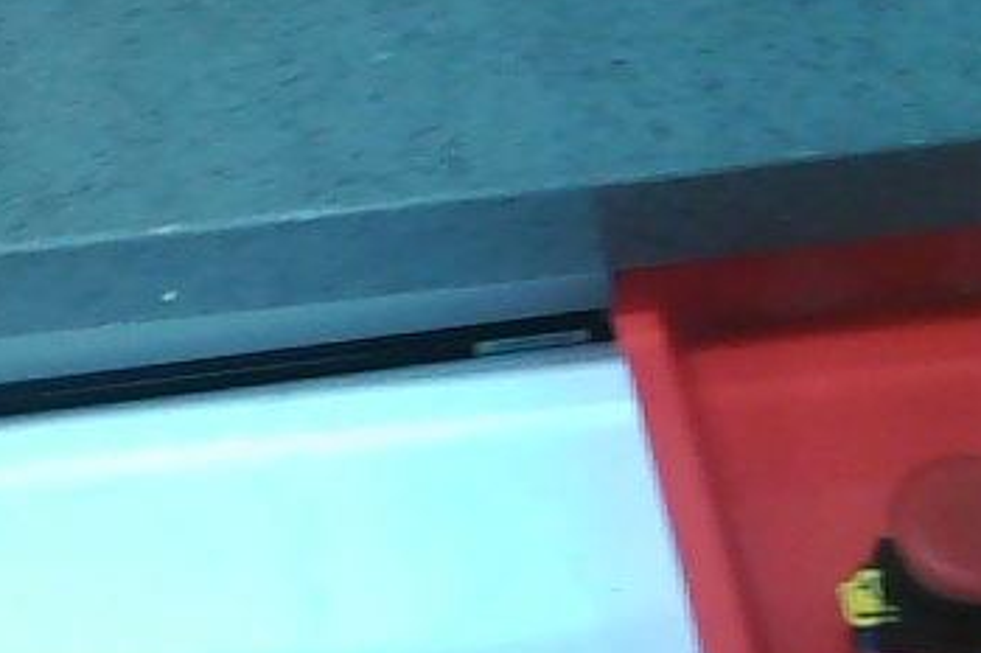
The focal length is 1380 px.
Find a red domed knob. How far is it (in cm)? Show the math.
Pixel: (973, 522)
Endpoints: (975, 458), (975, 601)
Apparent size = 601 - 458 = 143 px
Physical size ≈ 3.6 cm
Distance = focal length * physical size / apparent size = 1380 * 3.6 / 143 = 34.7 cm
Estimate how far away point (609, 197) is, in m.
0.385
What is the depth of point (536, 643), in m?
0.410
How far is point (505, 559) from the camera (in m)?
0.426
